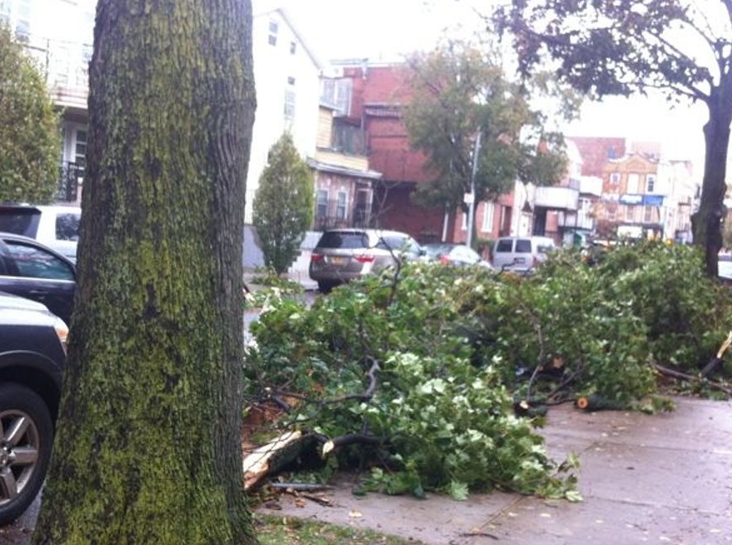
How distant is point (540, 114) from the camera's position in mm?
44852

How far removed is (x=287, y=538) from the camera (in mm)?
5497

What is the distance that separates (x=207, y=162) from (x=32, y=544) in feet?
5.01

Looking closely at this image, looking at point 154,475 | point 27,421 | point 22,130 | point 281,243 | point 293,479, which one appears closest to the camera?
point 154,475

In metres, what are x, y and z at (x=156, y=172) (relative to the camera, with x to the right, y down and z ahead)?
(-0.75, -0.36, 3.70)

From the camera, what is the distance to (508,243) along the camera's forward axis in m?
40.0

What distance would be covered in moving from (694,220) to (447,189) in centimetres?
2621

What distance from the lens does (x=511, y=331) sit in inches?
444

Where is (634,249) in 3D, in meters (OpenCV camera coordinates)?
(3.71, -0.31, 14.57)

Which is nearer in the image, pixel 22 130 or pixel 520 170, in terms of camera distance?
pixel 22 130

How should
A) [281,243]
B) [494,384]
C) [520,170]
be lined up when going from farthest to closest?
[520,170] > [281,243] > [494,384]

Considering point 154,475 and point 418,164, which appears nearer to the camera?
point 154,475

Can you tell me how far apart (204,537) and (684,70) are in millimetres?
16740

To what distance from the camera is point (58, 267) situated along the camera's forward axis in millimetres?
10560

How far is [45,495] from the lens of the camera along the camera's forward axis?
3700 mm

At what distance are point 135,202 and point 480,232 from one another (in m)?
51.8

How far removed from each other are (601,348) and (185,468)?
7.92 meters

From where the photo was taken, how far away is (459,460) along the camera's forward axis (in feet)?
22.5

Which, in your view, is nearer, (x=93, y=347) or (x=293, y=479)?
(x=93, y=347)

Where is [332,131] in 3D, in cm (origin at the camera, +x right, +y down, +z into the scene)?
(-148, -615, 4539)

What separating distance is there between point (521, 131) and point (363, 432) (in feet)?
130

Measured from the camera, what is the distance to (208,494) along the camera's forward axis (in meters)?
3.74

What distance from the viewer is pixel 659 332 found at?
13476mm
